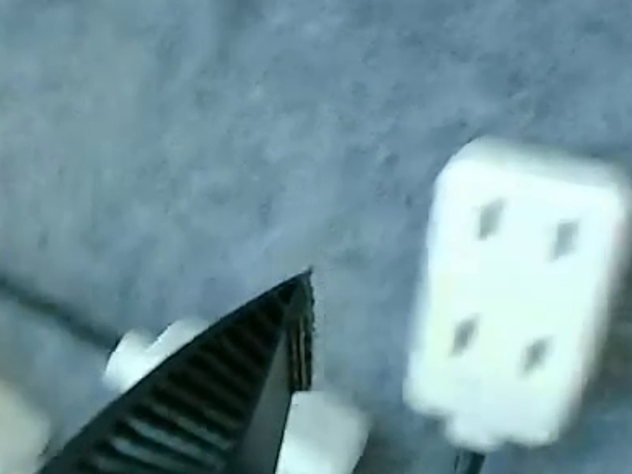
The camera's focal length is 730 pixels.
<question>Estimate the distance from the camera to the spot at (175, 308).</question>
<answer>0.194 metres or so.</answer>
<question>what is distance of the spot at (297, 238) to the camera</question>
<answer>I'd say 0.174 metres.</answer>
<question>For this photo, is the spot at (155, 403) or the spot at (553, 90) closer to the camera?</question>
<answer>The spot at (155, 403) is the nearer one.</answer>
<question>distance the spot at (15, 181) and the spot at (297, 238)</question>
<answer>I get 0.083 metres.</answer>
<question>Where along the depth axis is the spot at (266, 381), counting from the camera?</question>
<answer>0.110 metres from the camera.</answer>
